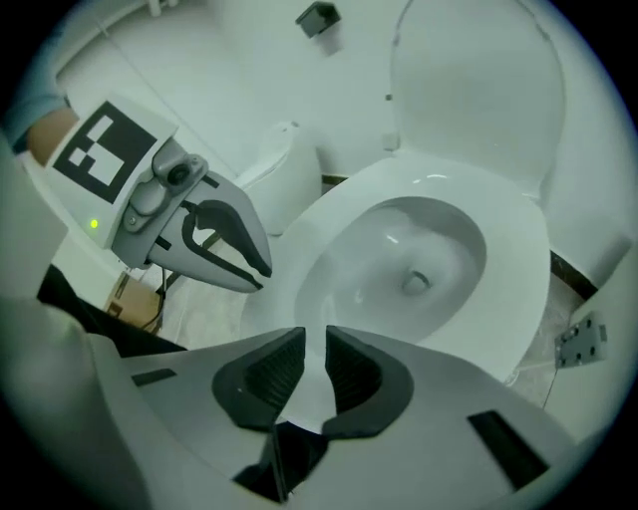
I'm trying to figure out how much farther back pixel (238, 293) is than pixel (227, 334). Any idea? In centimeters, please. by 14.9 centimeters
How far away does pixel (210, 331) sit from the point where this was shot? In centimeters, please. Estimated at 68.2 centimeters.
Distance from pixel (227, 334) to pixel (262, 117)? In centimeters, please. 172.3 centimeters or so.
Please tell me the depth of pixel (262, 117) as seen from the camera. In centimeters, please. Around 107.2 centimeters.
How far is pixel (224, 298) beyond pixel (251, 251) as seen from the camera? In centimeters, please. It's 65.5 centimeters deeper.
Pixel (232, 256) is how far from the camera? In centimeters, please. I'd estimate 107.3 centimeters.
What is the distance between pixel (210, 331) and pixel (251, 251), measured point to point? In centimeters, please. approx 86.0 centimeters
If you measured straight from pixel (224, 298) to pixel (238, 293) with a ruler, what would you get? In centimeters, please. Best guess: 11.5 centimeters.
